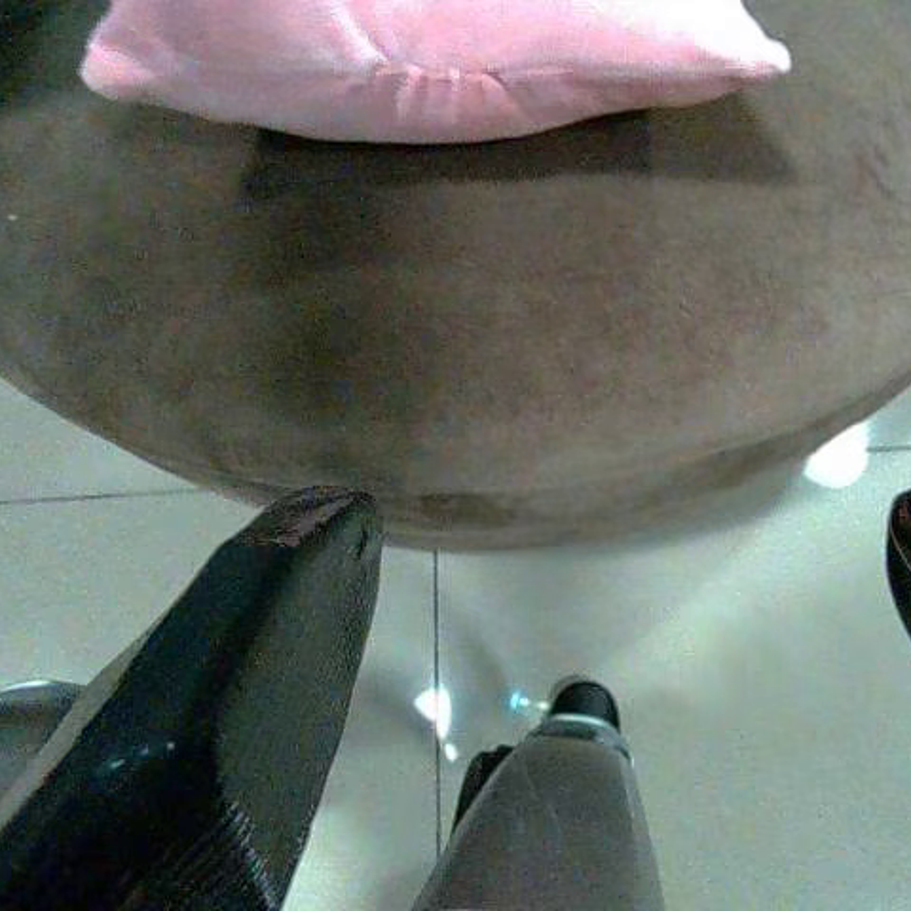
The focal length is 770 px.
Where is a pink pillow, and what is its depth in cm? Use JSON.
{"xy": [376, 71], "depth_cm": 30.8}
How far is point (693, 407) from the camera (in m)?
0.41
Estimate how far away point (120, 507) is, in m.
0.78
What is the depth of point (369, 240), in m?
0.40
